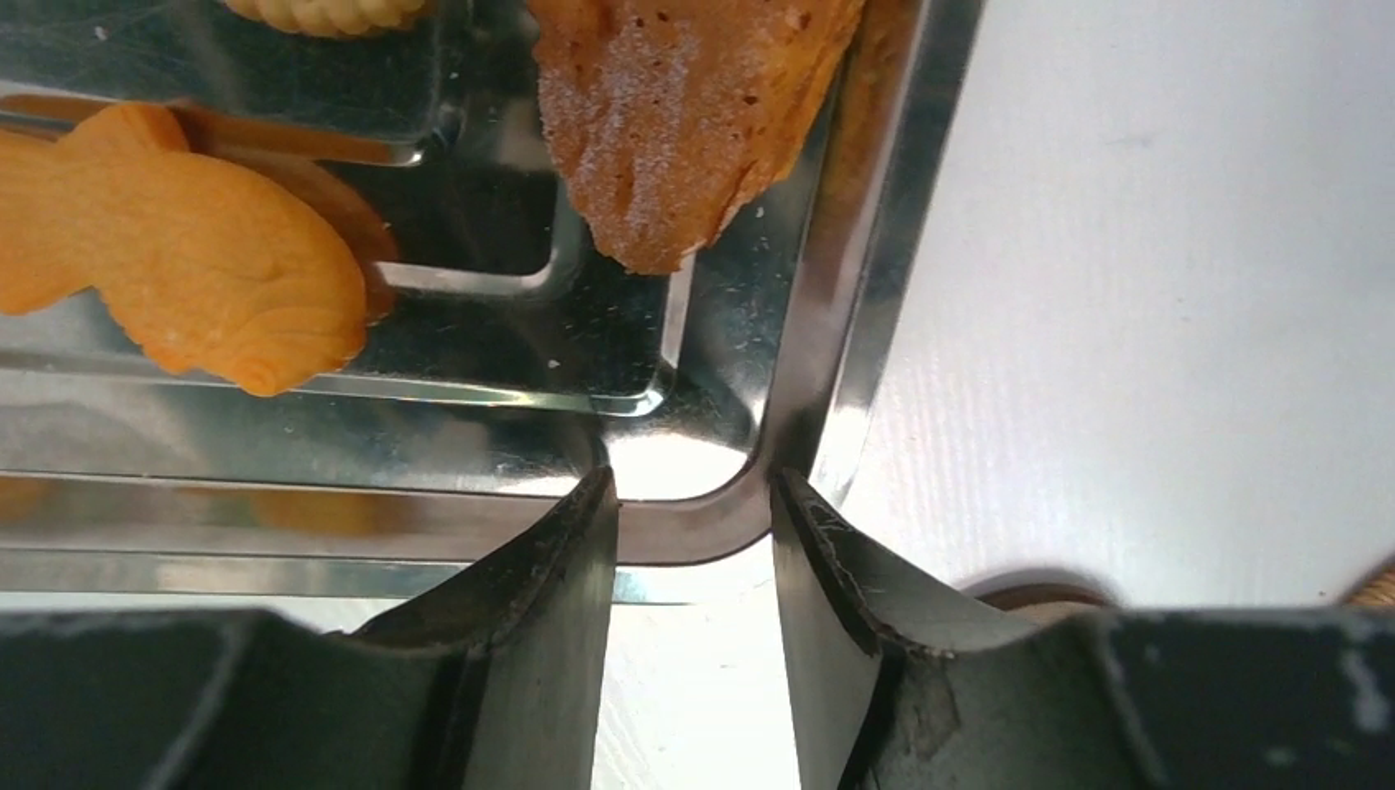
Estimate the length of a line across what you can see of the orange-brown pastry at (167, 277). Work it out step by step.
Actual size: about 3.2 cm
Endpoints: (142, 348), (210, 159)
Apparent size = sqrt((210 - 142)^2 + (348 - 159)^2) = 201 px
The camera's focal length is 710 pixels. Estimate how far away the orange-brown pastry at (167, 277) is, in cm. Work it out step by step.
Depth = focal length * actual size / apparent size = 710 * 3.2 / 201 = 11.3 cm
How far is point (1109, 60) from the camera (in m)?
0.135
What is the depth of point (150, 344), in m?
0.111
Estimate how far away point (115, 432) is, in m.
0.131
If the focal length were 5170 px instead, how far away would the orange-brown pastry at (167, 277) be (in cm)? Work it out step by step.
Depth = focal length * actual size / apparent size = 5170 * 3.2 / 201 = 82.3 cm
